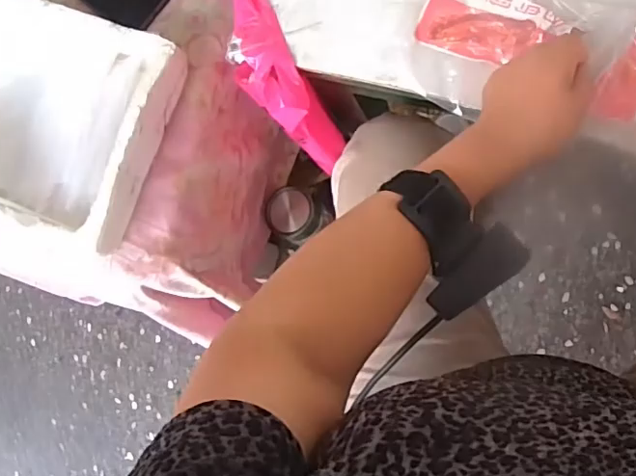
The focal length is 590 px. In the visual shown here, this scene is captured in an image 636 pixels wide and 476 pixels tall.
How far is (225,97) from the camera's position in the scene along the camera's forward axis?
62.9cm

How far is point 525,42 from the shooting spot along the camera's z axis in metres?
0.43

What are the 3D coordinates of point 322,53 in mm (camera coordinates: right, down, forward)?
(-4, -158, 498)

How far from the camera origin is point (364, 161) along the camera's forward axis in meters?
0.50

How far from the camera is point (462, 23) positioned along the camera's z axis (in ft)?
1.50

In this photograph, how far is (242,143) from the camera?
677mm

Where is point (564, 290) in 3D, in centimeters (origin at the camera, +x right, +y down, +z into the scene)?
(37.0, 7.8, 83.4)

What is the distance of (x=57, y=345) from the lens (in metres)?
1.11

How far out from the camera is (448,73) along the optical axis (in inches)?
17.93

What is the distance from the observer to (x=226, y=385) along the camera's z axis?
0.974 ft

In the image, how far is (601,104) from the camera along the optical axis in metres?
0.41
